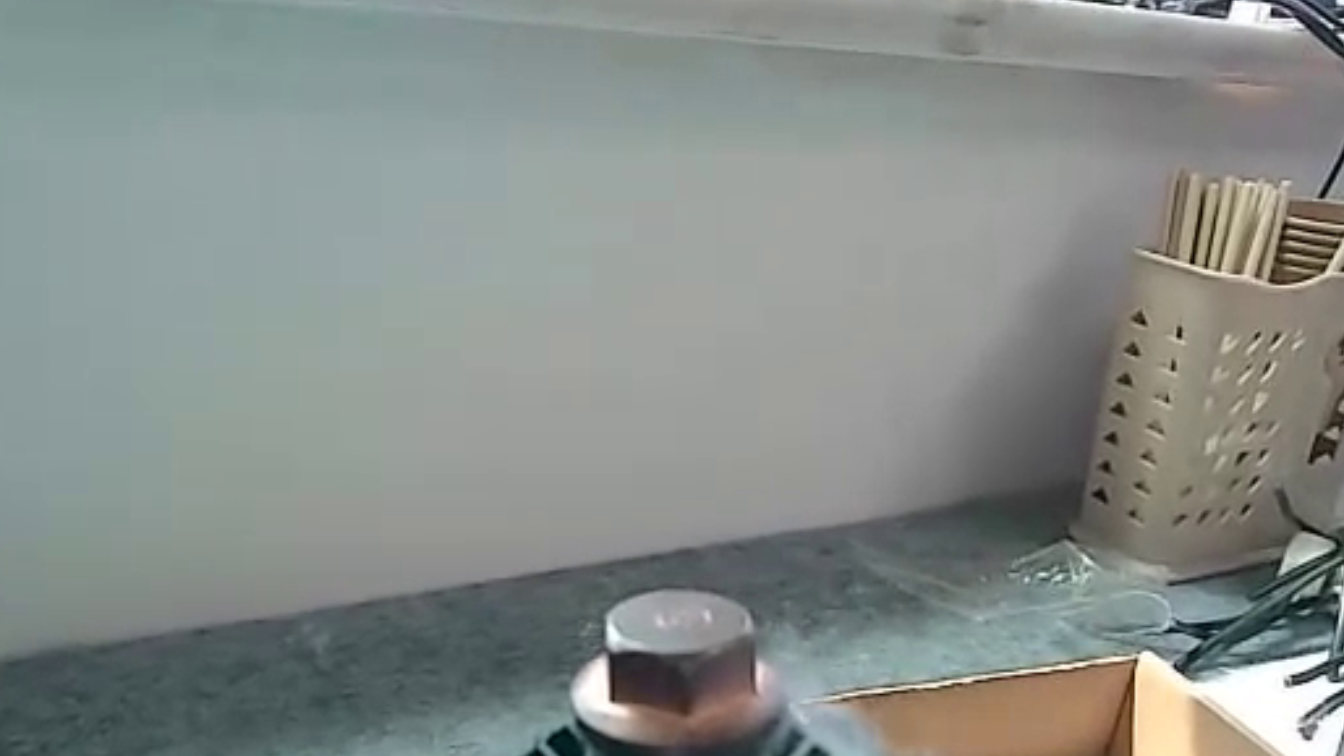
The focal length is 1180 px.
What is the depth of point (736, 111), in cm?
51.2
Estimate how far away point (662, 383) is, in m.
0.55
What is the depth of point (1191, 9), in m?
0.66
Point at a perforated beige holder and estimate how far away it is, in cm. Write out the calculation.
Pixel: (1243, 380)
Endpoints: (1200, 573), (1270, 286)
Span in the image = √((1270 - 1200)² + (573 - 286)²) = 295 px
Actual span ≈ 15.1 cm
Depth = focal length · actual span / span in the image = 1180 · 15.1 / 295 = 60.4 cm
